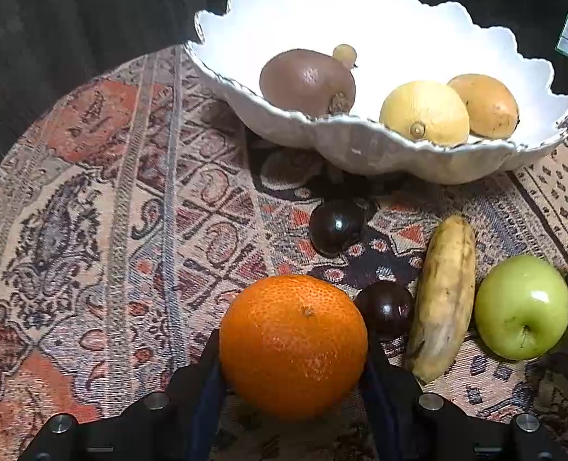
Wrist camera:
pixel (72, 187) observed depth: 20.8 centimeters
3D dist pixel (468, 45) to pixel (352, 325): 31.2 centimeters
pixel (173, 85) vs pixel (268, 406) closest: pixel (268, 406)
est. distance pixel (40, 149) to pixel (471, 186): 35.2 centimeters
pixel (352, 325) depth: 9.5 centimeters
lens-to-pixel (468, 45) distance: 25.9 centimeters
viewer distance to pixel (471, 186): 20.2 centimeters
pixel (40, 149) distance to camera: 24.3 centimeters
